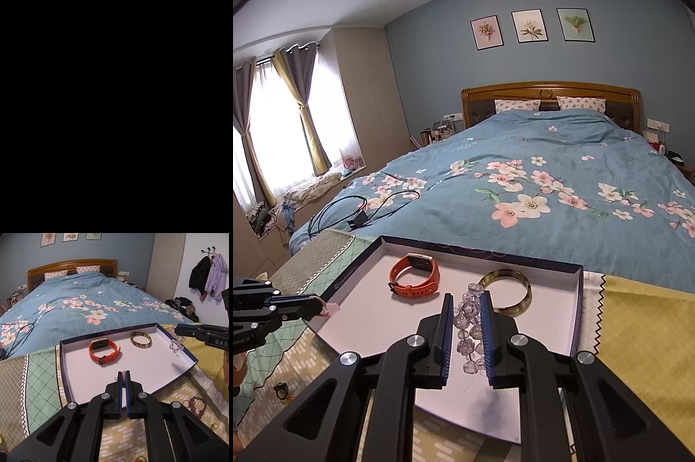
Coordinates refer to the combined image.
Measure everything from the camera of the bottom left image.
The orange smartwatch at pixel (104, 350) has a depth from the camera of 10.4 inches.
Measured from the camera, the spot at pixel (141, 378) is 8.4 inches away.
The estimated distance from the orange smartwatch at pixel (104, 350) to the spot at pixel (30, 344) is 12.9 inches.
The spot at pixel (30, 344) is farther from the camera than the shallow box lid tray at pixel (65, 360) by 4.4 inches.
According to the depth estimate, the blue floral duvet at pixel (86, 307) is 23.3 inches from the camera.
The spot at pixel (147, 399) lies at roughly 2.8 inches from the camera.
